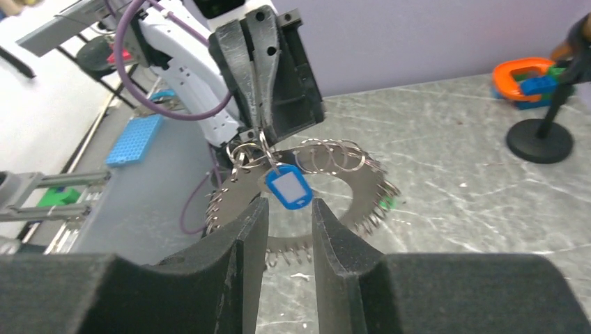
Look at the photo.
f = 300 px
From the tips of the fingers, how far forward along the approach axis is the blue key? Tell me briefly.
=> About 1.0 inches along the axis.
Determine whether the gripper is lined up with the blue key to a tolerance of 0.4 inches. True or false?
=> false
